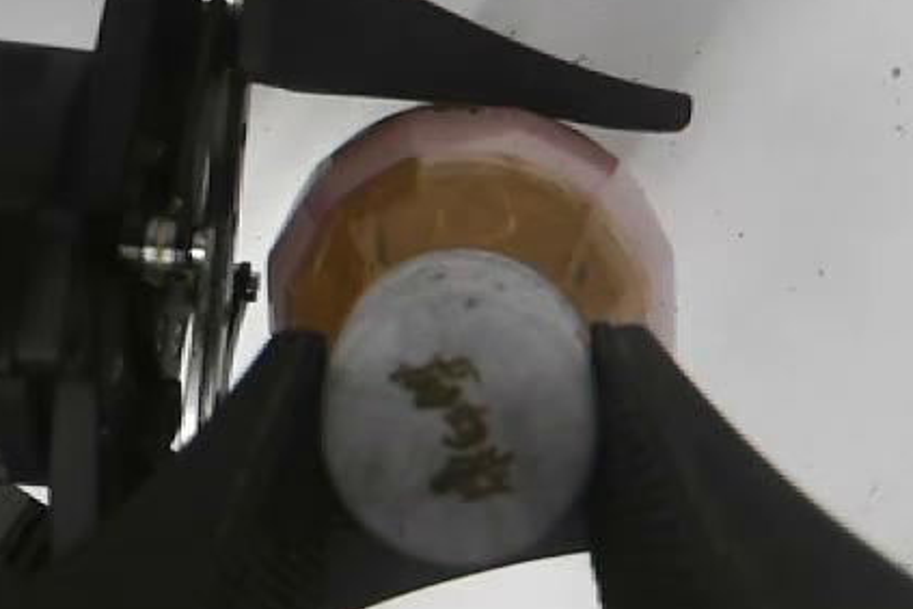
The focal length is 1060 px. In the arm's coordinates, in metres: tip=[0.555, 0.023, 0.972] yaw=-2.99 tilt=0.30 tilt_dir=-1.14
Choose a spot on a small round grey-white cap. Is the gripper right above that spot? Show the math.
Small round grey-white cap: pixel (462, 404)
Where the gripper would land: (463, 410)
Offset right in the image ≈ 0.001 m
Offset up in the image ≈ 0.006 m
Image right, in the arm's axes = (cos(yaw), sin(yaw)) = (cos(-2.99), sin(-2.99)) = (-0.989, -0.151)
Image up, in the arm's axes = (-sin(yaw), cos(yaw)) = (0.151, -0.989)
Move = offset right × image right + offset up × image up = 0.001 × (-0.989, -0.151) + 0.006 × (0.151, -0.989) = (0.000, -0.006) m
New position = tip + move = (0.555, 0.023) + (0.000, -0.006) = (0.555, 0.017) m
Length of the move = √(0.000² + (-0.006)²) = 0.006 m
Lined up (within 0.02 m)? 0.006 < 0.02, so yes
